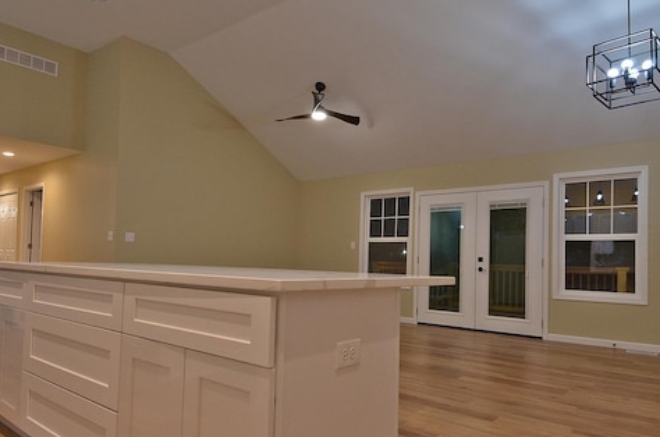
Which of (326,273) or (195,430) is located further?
(326,273)

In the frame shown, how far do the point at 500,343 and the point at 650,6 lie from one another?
143 inches

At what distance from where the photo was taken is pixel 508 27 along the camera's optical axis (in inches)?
185

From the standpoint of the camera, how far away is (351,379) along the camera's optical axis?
4.44 feet

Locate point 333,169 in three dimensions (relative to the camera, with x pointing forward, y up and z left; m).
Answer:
(7.92, 0.83, -0.05)

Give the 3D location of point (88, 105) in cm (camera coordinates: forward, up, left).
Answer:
(628, 154, 330)

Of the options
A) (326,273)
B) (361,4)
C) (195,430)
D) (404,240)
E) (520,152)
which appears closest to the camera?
(195,430)

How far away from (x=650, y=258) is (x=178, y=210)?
5883mm

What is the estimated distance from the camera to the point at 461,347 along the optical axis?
5.13 meters

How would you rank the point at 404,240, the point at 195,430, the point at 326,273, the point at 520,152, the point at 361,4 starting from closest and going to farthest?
the point at 195,430
the point at 326,273
the point at 361,4
the point at 520,152
the point at 404,240

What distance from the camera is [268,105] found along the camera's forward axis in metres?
6.92

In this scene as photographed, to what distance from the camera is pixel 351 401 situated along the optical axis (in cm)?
135

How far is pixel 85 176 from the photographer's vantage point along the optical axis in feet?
20.3

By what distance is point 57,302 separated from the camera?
1.89 m

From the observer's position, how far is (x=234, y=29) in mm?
5839

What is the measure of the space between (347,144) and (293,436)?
248 inches

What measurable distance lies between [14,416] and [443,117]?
17.9ft

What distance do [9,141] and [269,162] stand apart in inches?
147

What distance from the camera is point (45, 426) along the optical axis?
1.89m

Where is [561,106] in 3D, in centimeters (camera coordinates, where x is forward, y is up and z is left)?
(534, 126, -261)

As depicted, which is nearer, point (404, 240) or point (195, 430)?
point (195, 430)

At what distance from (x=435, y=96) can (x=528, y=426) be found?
4.20 metres

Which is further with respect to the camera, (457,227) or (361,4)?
(457,227)
